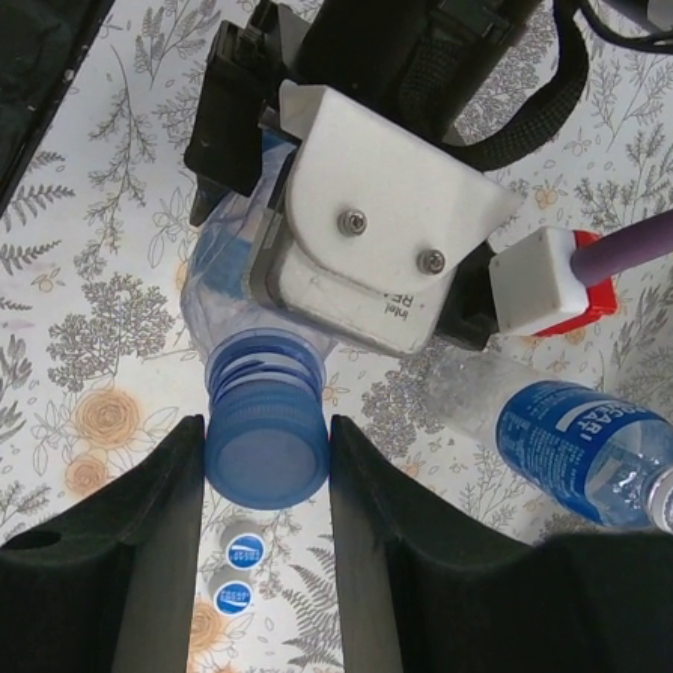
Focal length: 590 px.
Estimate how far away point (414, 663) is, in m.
0.063
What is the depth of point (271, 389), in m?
0.144
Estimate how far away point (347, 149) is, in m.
0.117
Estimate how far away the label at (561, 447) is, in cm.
30.3
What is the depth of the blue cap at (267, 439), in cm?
14.3
